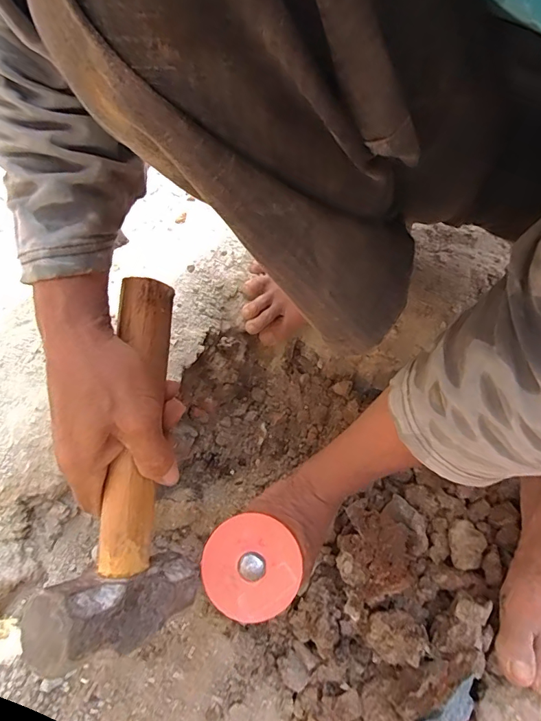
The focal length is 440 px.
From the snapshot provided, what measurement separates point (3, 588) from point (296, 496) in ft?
0.846

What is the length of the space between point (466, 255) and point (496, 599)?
370 millimetres

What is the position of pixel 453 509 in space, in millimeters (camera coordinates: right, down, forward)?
(195, 160, 465)

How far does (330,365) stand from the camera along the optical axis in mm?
537

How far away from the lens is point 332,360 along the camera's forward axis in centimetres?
53.7

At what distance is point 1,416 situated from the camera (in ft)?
1.216

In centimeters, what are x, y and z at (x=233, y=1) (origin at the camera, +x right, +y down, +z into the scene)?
(-1.1, -11.2, 13.5)

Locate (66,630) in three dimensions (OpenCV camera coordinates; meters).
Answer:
(-0.110, 0.146, 0.236)

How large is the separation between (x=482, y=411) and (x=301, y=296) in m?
0.122

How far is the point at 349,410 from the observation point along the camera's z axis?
1.667 feet

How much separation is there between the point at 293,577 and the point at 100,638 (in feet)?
0.490

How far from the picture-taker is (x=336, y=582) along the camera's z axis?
439 millimetres

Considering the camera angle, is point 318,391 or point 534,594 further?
point 318,391

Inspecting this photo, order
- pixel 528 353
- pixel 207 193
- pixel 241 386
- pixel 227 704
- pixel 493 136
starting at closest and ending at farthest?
pixel 207 193 → pixel 528 353 → pixel 493 136 → pixel 227 704 → pixel 241 386

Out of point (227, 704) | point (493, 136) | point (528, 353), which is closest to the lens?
point (528, 353)

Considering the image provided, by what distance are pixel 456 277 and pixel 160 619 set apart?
448 mm

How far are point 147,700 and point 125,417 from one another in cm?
30.7

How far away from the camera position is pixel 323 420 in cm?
53.0

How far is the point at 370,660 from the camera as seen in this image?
1.463 feet

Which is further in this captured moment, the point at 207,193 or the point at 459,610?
the point at 459,610

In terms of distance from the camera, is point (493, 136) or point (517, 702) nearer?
point (493, 136)

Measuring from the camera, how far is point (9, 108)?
0.237m

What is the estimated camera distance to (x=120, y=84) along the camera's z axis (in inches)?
5.87
